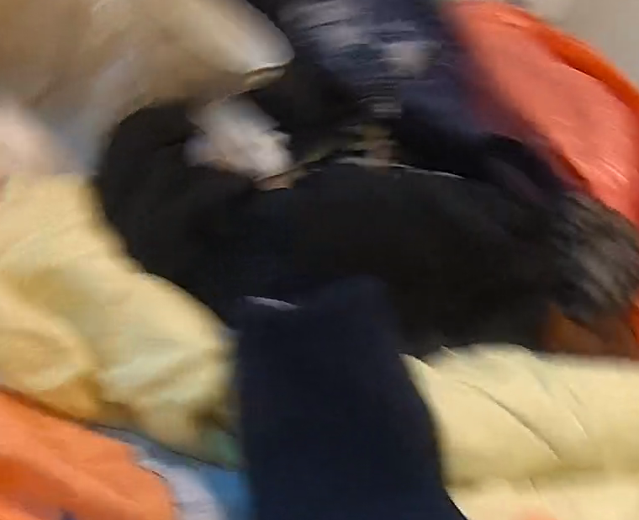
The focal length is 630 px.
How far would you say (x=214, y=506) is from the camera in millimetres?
172

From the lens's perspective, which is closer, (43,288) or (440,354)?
(43,288)

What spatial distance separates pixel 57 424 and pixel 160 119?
153mm

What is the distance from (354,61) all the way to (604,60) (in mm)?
410

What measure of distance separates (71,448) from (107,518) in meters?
0.02

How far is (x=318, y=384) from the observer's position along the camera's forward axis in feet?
0.64

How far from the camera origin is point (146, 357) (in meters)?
0.18

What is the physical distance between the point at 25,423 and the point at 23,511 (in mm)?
24

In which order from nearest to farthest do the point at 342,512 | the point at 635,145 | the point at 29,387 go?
1. the point at 29,387
2. the point at 342,512
3. the point at 635,145

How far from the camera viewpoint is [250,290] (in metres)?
0.23

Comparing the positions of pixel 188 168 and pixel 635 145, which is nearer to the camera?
pixel 188 168

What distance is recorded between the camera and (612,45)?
90.11 inches

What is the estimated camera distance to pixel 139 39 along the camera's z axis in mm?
261

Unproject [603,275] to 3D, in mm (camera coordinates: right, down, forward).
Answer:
(217, 6, 452)

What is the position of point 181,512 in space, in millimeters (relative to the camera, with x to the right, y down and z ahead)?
(-40, 69, 162)

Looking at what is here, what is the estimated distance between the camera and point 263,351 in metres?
0.20

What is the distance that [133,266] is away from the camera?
198 millimetres

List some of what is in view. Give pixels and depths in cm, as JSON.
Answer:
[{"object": "outstretched navy sleeve", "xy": [367, 499], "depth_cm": 18.3}, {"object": "yellow quilt", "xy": [39, 297], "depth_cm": 17.3}, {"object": "orange bag", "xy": [585, 103], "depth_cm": 64.2}]
